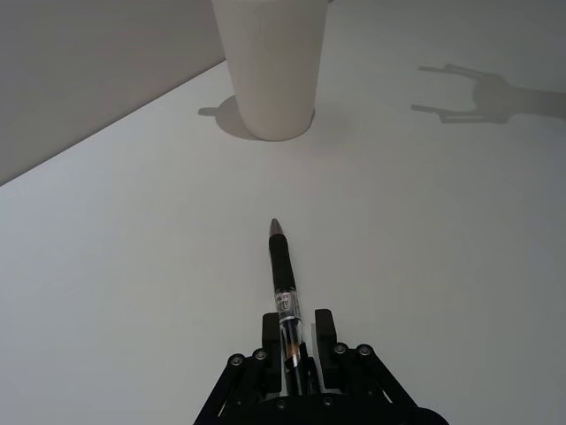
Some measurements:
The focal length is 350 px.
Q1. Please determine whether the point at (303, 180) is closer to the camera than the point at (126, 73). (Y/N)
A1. Y.

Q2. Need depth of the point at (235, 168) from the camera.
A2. From where the picture was taken, the point at (235, 168) is about 28.2 cm away.

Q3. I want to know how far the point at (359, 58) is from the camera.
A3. The picture puts the point at (359, 58) at a depth of 42.4 cm.

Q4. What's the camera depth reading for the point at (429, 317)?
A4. Judging by eye, the point at (429, 317) is 19.0 cm from the camera.

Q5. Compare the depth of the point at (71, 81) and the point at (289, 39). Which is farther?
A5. Of the point at (71, 81) and the point at (289, 39), the one farther from the camera is the point at (71, 81).

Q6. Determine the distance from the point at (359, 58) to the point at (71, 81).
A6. In the real scene, the point at (359, 58) and the point at (71, 81) are separated by 31.1 cm, point to point.

